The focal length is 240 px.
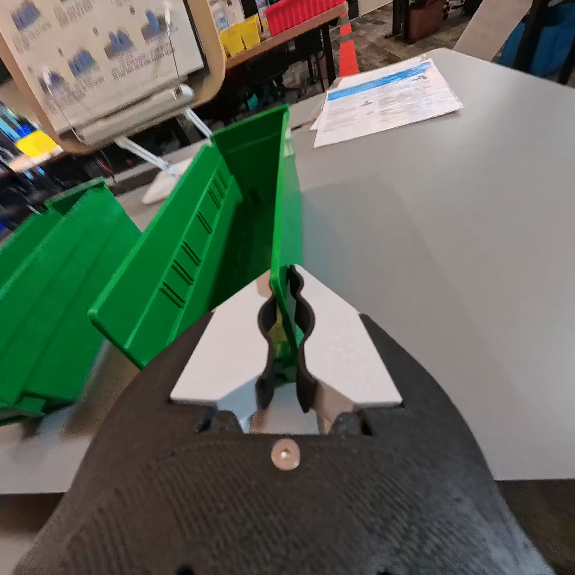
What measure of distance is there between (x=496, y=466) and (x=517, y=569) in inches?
4.85

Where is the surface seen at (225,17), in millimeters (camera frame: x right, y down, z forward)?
(-381, -1670, 1494)

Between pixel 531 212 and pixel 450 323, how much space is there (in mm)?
134

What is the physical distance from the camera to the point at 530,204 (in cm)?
21.5

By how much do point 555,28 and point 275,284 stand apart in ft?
8.538

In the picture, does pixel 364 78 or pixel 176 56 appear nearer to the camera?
pixel 176 56

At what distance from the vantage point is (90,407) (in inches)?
9.15

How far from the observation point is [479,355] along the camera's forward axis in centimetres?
15.7

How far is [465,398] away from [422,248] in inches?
5.10

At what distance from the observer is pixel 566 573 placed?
15.80 inches

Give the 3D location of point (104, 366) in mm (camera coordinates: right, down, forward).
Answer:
(-198, 85, 260)

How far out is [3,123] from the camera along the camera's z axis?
251.5 cm

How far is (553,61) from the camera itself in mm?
1562

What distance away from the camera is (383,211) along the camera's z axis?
270 mm

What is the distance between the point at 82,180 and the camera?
2.103 m

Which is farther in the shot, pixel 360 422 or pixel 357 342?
pixel 357 342

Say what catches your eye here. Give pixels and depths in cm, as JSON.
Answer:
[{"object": "green bin", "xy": [217, 236], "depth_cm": 25.3}]

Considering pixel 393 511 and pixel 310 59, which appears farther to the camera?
pixel 310 59
